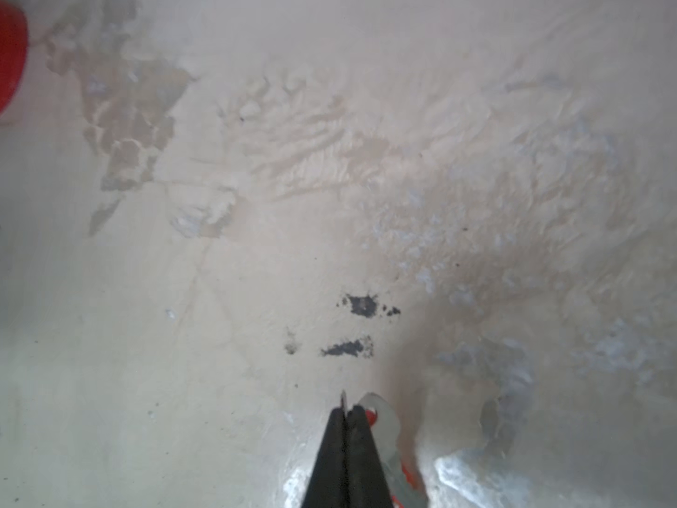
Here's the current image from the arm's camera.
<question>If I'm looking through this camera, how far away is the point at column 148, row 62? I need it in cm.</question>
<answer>Roughly 19.8 cm.</answer>
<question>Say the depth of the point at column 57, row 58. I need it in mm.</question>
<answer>Roughly 240 mm.</answer>
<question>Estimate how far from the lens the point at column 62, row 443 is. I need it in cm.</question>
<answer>Roughly 20.2 cm.</answer>
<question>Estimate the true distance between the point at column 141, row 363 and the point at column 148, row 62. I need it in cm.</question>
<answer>Roughly 17.0 cm.</answer>
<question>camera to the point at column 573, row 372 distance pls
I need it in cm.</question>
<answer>Roughly 10.1 cm.</answer>
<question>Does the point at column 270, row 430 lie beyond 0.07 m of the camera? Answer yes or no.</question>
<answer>Yes.</answer>
